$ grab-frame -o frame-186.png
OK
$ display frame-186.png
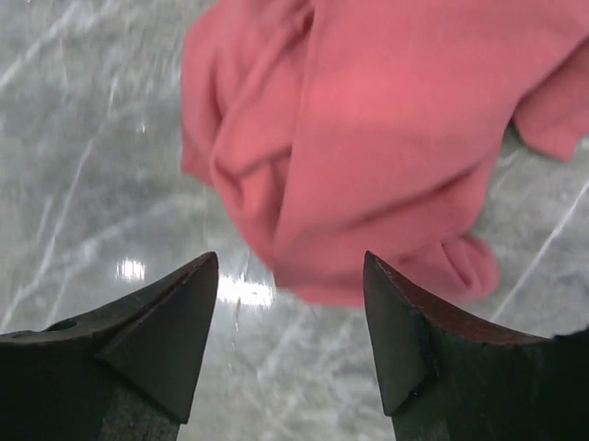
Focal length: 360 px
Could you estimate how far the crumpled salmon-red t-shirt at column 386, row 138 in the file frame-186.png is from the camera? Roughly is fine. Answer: Along the camera's viewing axis, the crumpled salmon-red t-shirt at column 386, row 138 in the file frame-186.png is 0.17 meters out.
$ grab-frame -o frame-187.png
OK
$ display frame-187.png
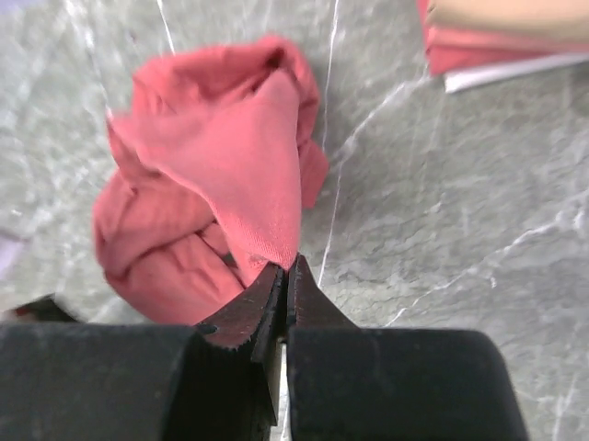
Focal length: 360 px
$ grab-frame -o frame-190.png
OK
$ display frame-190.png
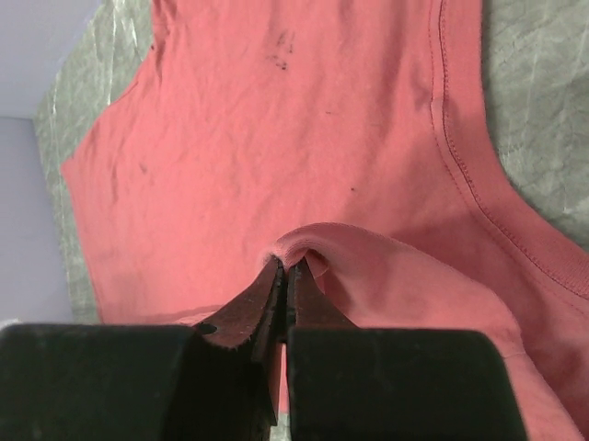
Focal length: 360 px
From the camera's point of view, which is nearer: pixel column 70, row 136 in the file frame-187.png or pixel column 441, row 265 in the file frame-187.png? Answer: Weighing pixel column 70, row 136 in the file frame-187.png against pixel column 441, row 265 in the file frame-187.png for camera distance, the nearer is pixel column 441, row 265 in the file frame-187.png.
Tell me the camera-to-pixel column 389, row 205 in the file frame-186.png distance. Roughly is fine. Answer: Pixel column 389, row 205 in the file frame-186.png is at a depth of 0.18 meters.
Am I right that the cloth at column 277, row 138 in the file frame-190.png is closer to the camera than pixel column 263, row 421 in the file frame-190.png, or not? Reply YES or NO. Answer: NO.
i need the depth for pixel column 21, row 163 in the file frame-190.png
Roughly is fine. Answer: Seen from the camera, pixel column 21, row 163 in the file frame-190.png lies at a depth of 0.72 meters.
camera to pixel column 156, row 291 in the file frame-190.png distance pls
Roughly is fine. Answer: Relative to the camera, pixel column 156, row 291 in the file frame-190.png sits at a depth of 0.45 meters.
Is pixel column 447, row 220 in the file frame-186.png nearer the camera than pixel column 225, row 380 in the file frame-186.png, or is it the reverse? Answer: Of the two, pixel column 447, row 220 in the file frame-186.png and pixel column 225, row 380 in the file frame-186.png, the one nearest the camera is pixel column 447, row 220 in the file frame-186.png.
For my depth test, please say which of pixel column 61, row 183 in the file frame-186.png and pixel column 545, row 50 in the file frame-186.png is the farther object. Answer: Ranking pixel column 61, row 183 in the file frame-186.png and pixel column 545, row 50 in the file frame-186.png by depth, the farther comes out as pixel column 61, row 183 in the file frame-186.png.
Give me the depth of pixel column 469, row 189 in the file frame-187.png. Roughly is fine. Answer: Measured from the camera, pixel column 469, row 189 in the file frame-187.png is 0.34 meters away.
